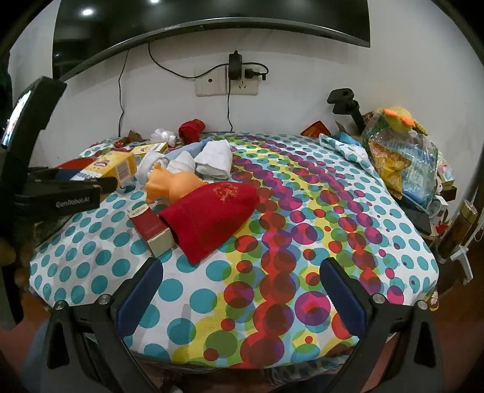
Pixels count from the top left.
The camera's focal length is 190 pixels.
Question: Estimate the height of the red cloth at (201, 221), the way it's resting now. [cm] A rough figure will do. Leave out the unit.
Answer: 5

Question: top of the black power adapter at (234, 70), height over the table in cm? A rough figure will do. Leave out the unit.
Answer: 22

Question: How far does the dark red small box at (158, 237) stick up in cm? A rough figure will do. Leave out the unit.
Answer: 3

